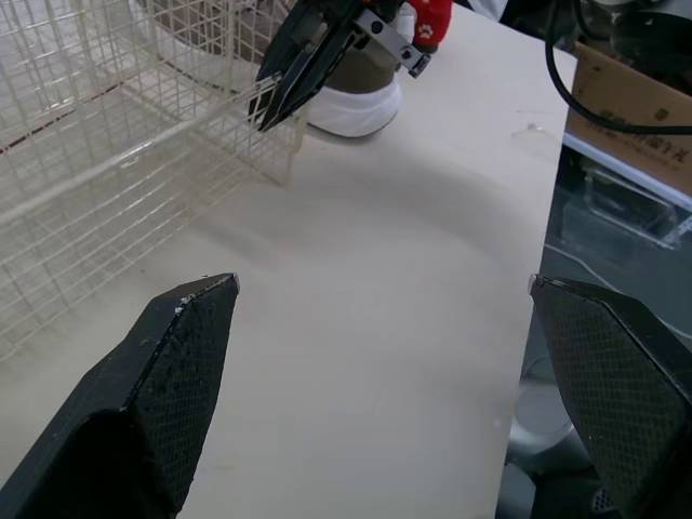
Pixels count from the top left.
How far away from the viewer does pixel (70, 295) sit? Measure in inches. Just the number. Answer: 9.5
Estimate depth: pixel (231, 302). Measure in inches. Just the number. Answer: 3.8
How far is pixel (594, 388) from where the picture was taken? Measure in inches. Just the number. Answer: 3.0
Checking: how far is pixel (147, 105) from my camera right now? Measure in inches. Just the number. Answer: 13.7
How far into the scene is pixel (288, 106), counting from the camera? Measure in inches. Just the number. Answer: 10.0
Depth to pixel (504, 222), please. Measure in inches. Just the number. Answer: 14.8
